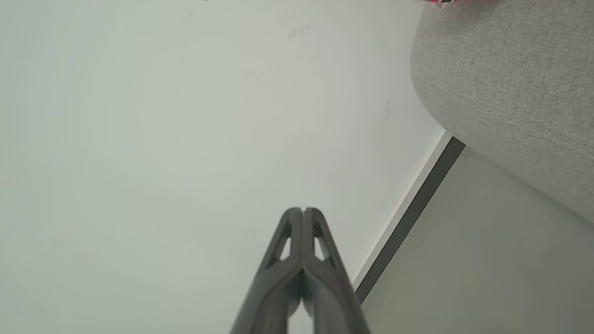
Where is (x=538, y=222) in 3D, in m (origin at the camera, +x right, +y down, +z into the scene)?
(0.393, 0.090, 0.509)

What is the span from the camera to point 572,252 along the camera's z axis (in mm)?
441

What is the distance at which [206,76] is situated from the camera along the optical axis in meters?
0.61

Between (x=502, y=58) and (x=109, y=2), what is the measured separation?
58.6 centimetres

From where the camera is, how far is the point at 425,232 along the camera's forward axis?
75.9 centimetres

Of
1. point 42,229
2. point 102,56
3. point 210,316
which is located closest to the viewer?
point 102,56

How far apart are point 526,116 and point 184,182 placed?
602 millimetres

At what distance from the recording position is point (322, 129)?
0.66m

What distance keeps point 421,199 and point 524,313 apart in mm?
316

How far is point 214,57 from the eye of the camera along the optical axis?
1.958ft

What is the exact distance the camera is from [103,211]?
0.68 m

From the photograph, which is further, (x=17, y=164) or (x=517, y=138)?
(x=17, y=164)

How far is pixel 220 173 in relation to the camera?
675 millimetres

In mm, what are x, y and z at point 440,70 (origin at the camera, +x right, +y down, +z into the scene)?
(140, -94, 324)

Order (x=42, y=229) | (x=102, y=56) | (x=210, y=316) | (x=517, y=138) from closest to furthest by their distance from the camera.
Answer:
(x=517, y=138), (x=102, y=56), (x=42, y=229), (x=210, y=316)

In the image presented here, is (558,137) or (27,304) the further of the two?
(27,304)

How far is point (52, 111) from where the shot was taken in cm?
60.6

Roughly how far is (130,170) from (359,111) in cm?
46.9

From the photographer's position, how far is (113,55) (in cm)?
58.3

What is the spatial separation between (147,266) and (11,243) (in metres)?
0.29

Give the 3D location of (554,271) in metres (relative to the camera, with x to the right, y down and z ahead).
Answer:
(0.385, 0.155, 0.456)

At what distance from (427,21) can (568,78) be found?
205 mm

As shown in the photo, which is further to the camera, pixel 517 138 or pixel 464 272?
pixel 464 272
